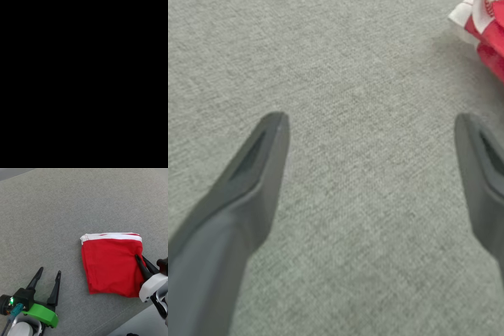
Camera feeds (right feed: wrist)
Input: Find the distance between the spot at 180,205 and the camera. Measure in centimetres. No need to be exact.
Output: About 12 centimetres
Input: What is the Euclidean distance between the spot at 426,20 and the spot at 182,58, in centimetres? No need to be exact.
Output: About 13 centimetres
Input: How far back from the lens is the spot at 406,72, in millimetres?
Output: About 185 millimetres
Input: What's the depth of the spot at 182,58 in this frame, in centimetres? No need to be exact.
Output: About 16 centimetres
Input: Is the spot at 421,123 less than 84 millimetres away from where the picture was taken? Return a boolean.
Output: False
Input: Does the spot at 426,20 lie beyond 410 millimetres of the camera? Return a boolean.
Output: False
